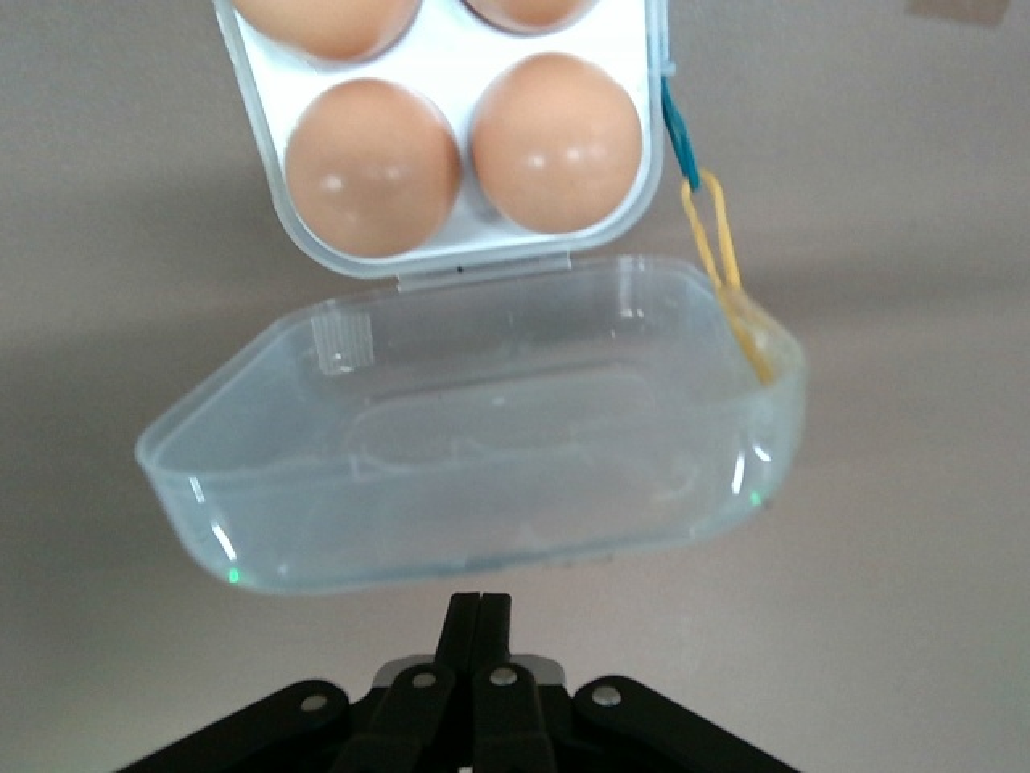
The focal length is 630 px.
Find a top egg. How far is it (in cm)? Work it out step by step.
Pixel: (345, 31)
Edge pixels: (258, 30), (406, 30)
Apparent size = 406 - 258 = 148 px
True size ≈ 3.1 cm
Distance from the camera = focal length * true size / apparent size = 630 * 3.1 / 148 = 13.2 cm
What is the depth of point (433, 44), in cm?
14.5
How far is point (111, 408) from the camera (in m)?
0.23
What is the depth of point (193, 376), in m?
0.22
